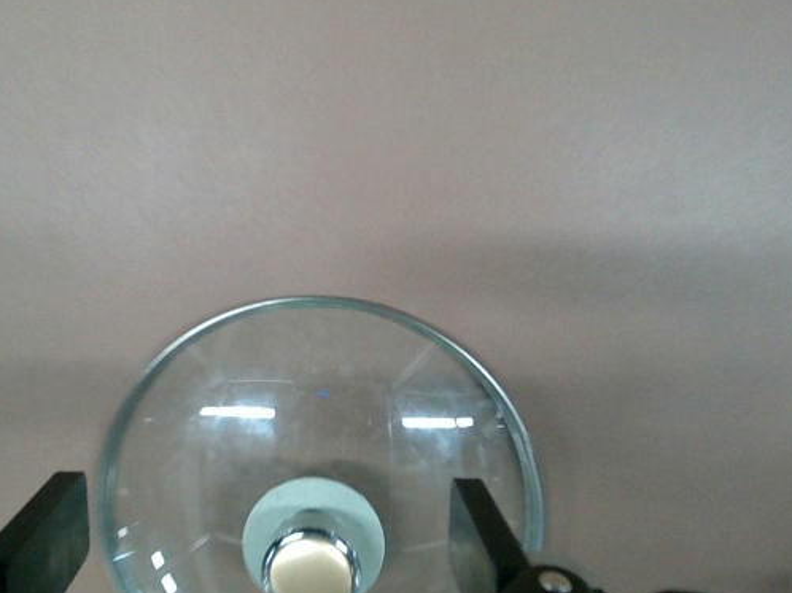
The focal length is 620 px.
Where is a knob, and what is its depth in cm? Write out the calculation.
Location: (315, 573)
Edge pixels: (267, 569), (354, 580)
Size in pixels = √((354 − 267)² + (580 − 569)²) = 88 px
Real size ≈ 4.0 cm
Distance = focal length × real size / size in pixels = 620 × 4.0 / 88 = 28.2 cm
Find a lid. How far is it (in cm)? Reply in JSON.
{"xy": [318, 383], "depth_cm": 32.8}
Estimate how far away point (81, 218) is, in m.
0.329
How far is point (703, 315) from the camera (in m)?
0.315
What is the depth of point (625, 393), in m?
0.321
